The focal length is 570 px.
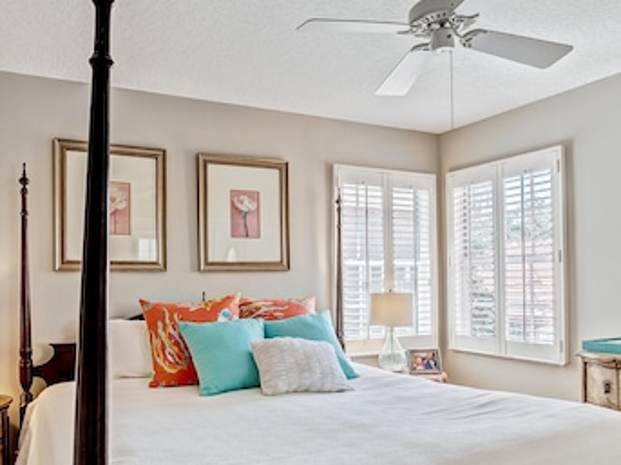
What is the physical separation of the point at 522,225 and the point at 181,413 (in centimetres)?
302

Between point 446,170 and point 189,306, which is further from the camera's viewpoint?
point 446,170

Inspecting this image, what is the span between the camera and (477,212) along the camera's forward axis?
183 inches

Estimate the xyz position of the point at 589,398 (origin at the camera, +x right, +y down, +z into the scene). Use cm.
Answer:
(156, 95, 328)

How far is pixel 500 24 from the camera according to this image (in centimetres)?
306

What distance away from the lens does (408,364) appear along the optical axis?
4.53 meters

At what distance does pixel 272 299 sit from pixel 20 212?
175 centimetres

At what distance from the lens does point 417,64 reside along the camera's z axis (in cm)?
270

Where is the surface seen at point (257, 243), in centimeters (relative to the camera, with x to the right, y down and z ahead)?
(-39, 9, 411)

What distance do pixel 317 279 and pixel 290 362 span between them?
1.67 m

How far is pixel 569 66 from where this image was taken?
3.66 m

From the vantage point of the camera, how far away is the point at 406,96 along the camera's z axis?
407cm

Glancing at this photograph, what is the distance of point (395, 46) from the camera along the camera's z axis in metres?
3.24

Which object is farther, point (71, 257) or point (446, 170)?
point (446, 170)

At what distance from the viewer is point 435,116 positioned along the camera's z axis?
461cm

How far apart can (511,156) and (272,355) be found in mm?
2654

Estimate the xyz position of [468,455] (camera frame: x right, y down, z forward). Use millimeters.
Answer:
(460, 659, 1663)

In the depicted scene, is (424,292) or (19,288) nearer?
(19,288)

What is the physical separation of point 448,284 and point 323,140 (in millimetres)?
1613

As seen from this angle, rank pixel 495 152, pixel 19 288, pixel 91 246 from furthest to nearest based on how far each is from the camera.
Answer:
pixel 495 152, pixel 19 288, pixel 91 246

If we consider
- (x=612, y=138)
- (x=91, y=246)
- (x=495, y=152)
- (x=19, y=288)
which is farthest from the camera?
(x=495, y=152)

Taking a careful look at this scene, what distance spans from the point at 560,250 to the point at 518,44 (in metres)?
2.02

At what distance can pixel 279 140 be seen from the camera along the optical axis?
431 centimetres
